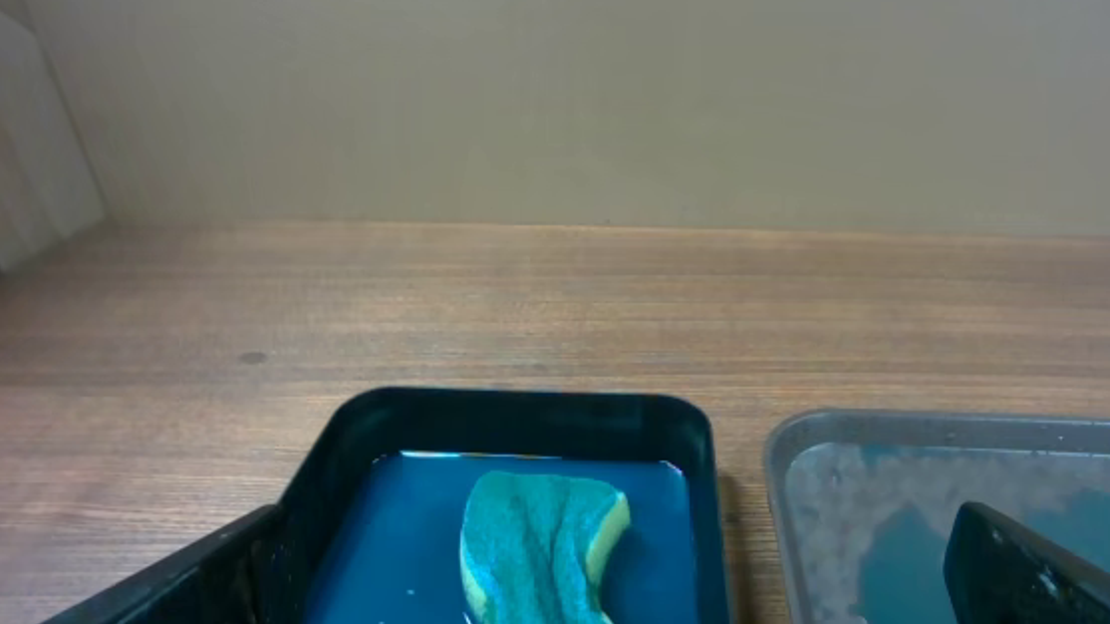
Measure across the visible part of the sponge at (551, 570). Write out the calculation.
True size ≈ 5.6 cm
Edge pixels: (461, 570), (602, 570)
Apparent size = 602 − 461 = 141 px
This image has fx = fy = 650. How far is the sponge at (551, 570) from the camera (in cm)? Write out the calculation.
Depth = focal length × true size / apparent size = 650 × 5.6 / 141 = 25.8 cm
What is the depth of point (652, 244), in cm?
58.8
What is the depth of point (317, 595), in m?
0.274
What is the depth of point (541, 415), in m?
0.334
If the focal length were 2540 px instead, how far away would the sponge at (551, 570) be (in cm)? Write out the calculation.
Depth = focal length × true size / apparent size = 2540 × 5.6 / 141 = 100.9 cm
